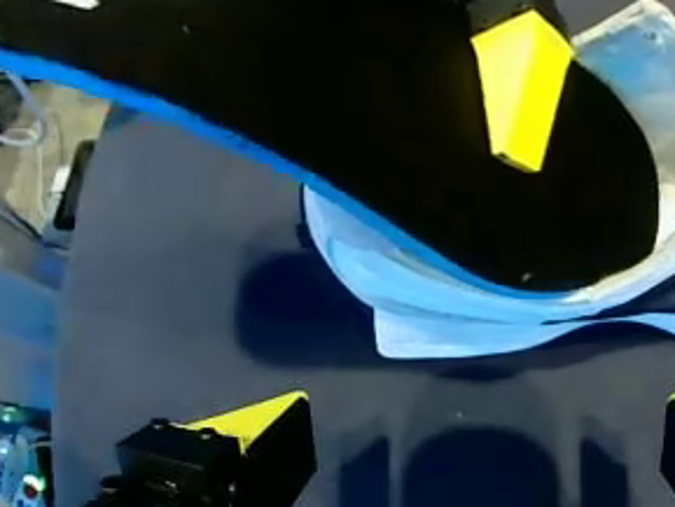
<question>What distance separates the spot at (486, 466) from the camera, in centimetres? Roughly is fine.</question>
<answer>Roughly 19 centimetres from the viewpoint.</answer>
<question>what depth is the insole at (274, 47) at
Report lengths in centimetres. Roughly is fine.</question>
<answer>Somewhere near 9 centimetres.</answer>
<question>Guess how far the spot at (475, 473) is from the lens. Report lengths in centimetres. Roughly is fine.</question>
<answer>That's 19 centimetres.</answer>
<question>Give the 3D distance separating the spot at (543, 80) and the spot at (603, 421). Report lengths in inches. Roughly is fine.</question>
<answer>Around 6 inches, point to point.</answer>
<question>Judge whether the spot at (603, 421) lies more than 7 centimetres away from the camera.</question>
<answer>Yes</answer>
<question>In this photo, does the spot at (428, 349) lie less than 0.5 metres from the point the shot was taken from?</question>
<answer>Yes</answer>
